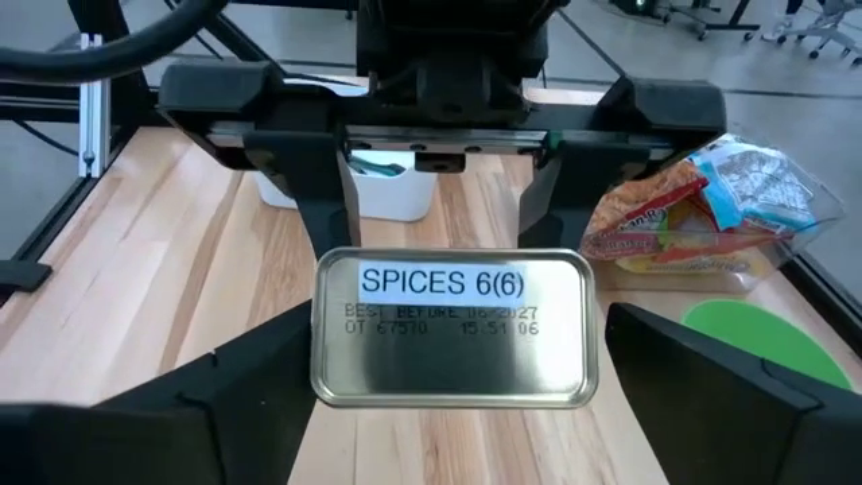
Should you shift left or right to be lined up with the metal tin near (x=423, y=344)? left
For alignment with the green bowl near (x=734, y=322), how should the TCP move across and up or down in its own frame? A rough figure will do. right: 10 inches, then down: 5 inches
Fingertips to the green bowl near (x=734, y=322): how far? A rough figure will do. 14 inches
